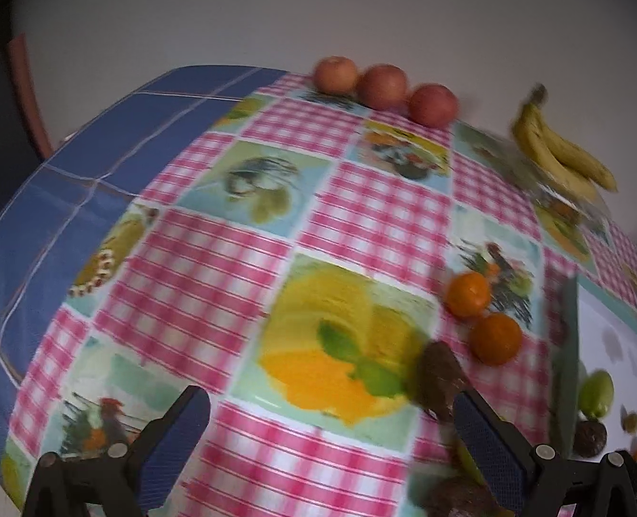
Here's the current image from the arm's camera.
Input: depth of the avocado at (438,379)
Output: 150 mm
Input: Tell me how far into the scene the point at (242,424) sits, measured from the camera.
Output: 147 mm
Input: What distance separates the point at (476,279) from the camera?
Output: 193 mm
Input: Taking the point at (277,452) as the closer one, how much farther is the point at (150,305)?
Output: 45 mm
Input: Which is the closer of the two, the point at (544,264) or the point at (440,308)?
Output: the point at (440,308)
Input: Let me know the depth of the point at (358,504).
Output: 123 mm
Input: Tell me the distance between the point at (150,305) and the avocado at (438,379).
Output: 199 mm
